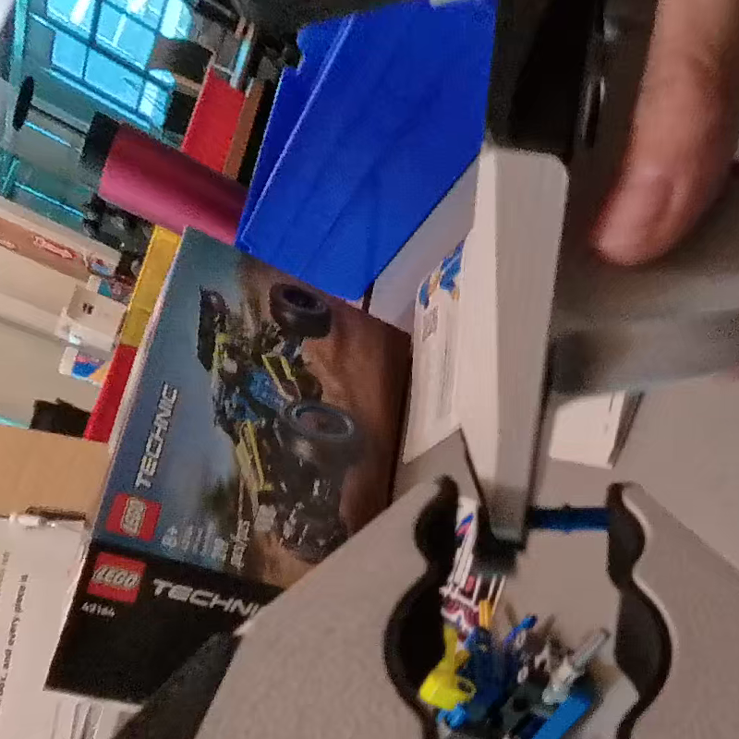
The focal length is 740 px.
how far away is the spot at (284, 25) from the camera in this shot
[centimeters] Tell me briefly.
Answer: It's 23.6 cm away.
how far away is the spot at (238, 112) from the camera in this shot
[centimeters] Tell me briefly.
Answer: It's 236.3 cm away.
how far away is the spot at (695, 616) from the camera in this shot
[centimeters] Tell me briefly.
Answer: It's 8.7 cm away.
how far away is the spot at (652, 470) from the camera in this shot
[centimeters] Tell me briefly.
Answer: It's 23.6 cm away.
